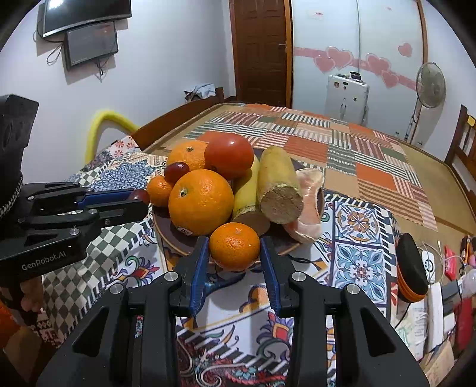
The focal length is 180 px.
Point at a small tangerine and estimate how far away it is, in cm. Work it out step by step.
Pixel: (235, 247)
Edge pixels: (234, 222), (234, 271)
Apparent span = 271 − 222 = 49 px
Actual span ≈ 3.2 cm
Distance from the camera = focal length × actual span ÷ apparent span = 180 × 3.2 ÷ 49 = 11.8 cm
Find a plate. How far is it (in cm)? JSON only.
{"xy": [175, 241], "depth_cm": 16.2}
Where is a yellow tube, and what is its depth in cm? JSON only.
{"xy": [93, 130], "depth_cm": 94.8}
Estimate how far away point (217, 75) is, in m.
2.140
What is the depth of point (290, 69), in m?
1.491
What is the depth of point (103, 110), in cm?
97.3
